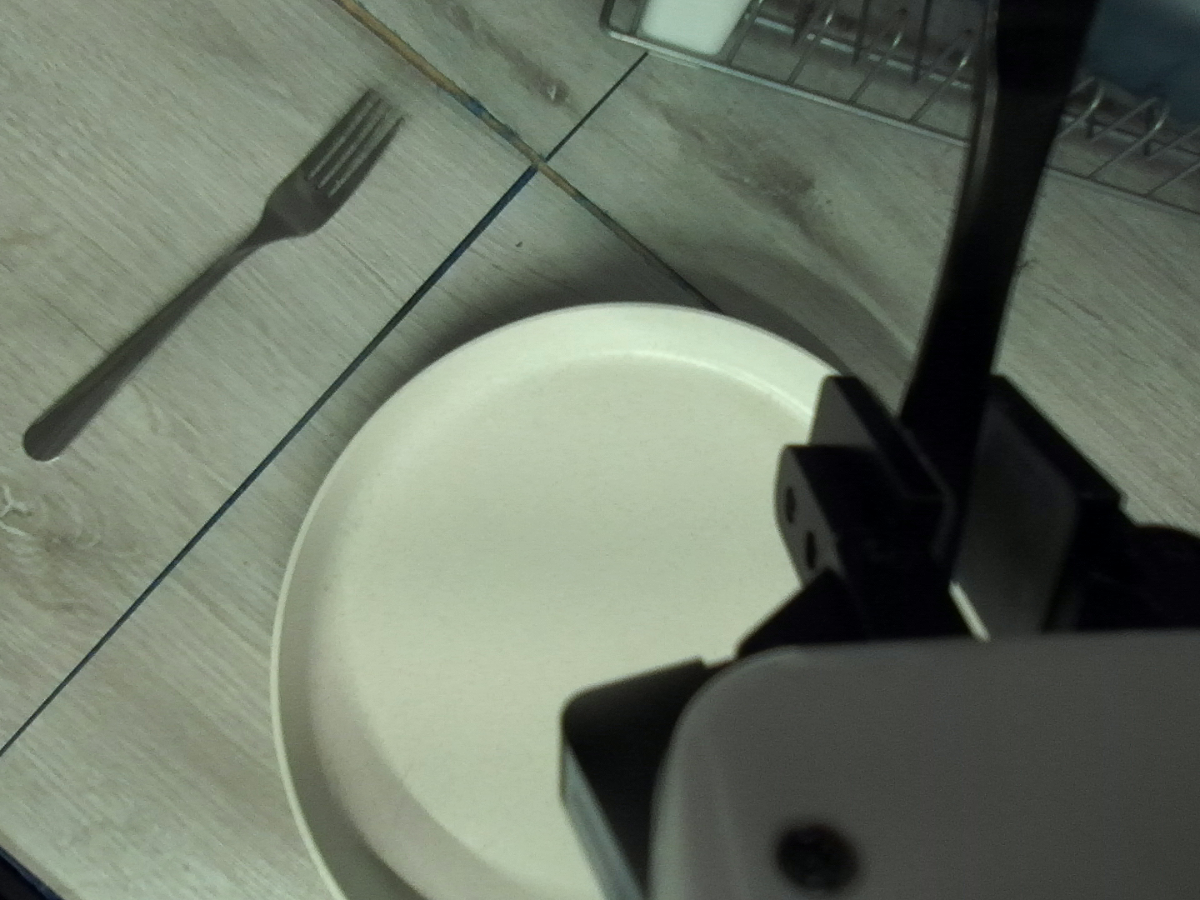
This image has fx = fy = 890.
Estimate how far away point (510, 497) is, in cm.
33.4
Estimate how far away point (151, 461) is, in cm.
32.2
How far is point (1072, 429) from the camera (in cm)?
37.2
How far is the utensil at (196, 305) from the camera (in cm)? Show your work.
True size ~ 18.7 cm
Edges: (40, 460), (394, 109)
Size in pixels = sqrt((394 - 40)**2 + (460 - 109)**2) = 499 px
Depth = focal length * true size / size in pixels = 890 * 18.7 / 499 = 33.4 cm
